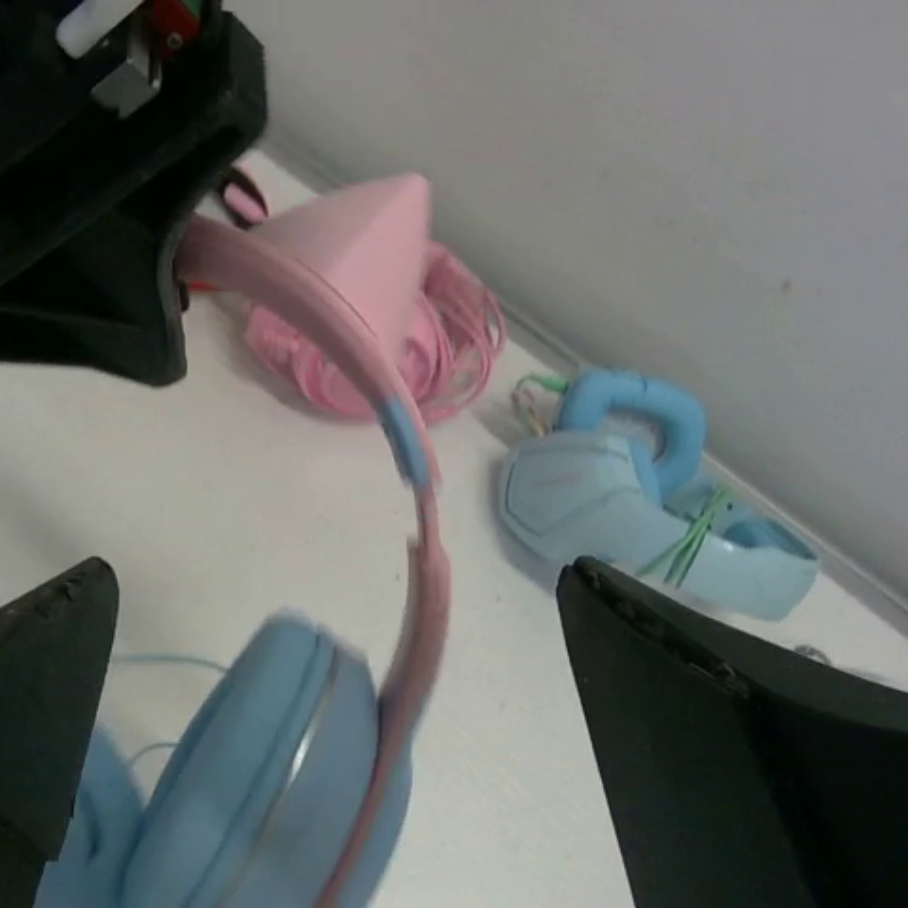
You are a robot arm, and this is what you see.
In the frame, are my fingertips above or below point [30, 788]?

above

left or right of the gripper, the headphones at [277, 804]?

left

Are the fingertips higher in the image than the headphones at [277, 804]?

yes

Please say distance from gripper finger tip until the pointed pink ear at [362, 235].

8.6 cm

